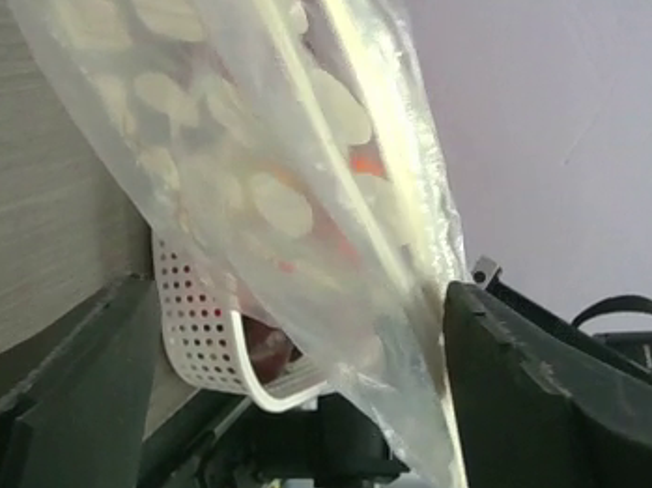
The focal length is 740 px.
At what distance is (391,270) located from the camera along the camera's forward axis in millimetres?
138

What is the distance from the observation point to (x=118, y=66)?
0.150 m

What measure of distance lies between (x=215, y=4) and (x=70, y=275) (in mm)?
413

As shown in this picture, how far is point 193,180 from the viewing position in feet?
0.508

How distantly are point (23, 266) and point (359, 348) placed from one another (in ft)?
1.215

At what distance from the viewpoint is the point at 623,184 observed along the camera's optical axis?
32.51 inches

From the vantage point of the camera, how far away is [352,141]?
0.434 ft

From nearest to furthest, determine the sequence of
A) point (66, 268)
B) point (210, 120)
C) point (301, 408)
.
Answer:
point (210, 120)
point (66, 268)
point (301, 408)

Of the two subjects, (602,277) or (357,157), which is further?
(602,277)

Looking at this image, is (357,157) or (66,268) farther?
(66,268)

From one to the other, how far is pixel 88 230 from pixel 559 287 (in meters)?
0.574

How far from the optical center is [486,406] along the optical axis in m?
0.105

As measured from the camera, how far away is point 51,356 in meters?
0.099

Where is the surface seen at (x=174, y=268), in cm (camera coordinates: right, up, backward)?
(-11.6, -1.8, -56.5)

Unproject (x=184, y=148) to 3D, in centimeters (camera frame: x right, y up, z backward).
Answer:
(-3.0, 2.0, -15.3)

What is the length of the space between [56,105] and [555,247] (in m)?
0.593

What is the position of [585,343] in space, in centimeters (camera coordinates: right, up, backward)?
(11.6, -4.4, -33.4)

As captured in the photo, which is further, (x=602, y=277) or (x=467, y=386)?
(x=602, y=277)

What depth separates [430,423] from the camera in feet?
0.493

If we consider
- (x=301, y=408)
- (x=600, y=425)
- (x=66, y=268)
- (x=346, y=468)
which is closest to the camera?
(x=600, y=425)

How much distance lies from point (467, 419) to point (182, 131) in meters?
0.080

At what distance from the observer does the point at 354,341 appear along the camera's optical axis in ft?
0.496

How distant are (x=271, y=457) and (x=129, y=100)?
57.3 centimetres
